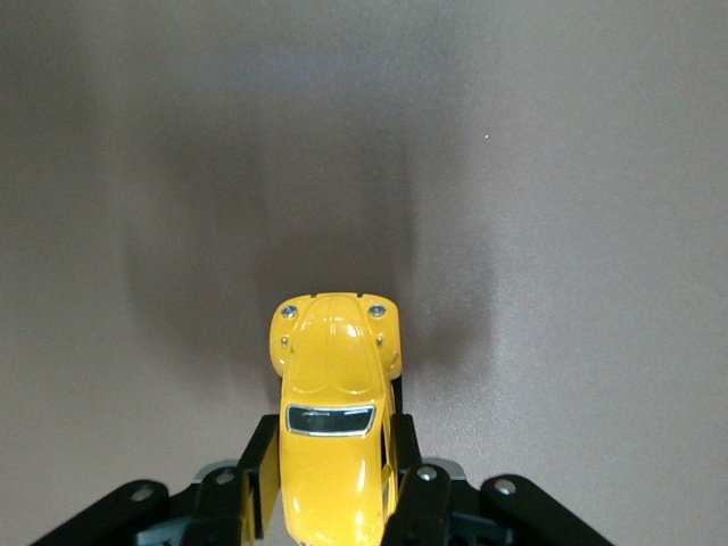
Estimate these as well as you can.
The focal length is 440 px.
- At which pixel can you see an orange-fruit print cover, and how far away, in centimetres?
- Not in frame.
